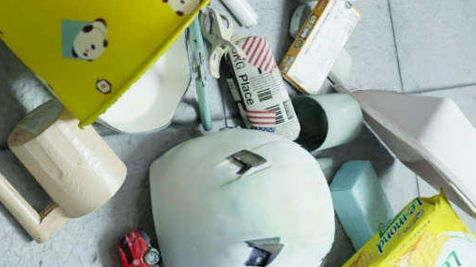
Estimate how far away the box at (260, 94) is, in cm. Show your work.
Edges: (247, 36), (291, 140)
Actual size ≈ 15.4 cm
Apparent size = √((291 − 247)² + (140 − 36)²) = 113 px
Focal length ≈ 860 px
Depth = focal length × actual size ÷ apparent size = 860 × 15.4 ÷ 113 = 117.2 cm
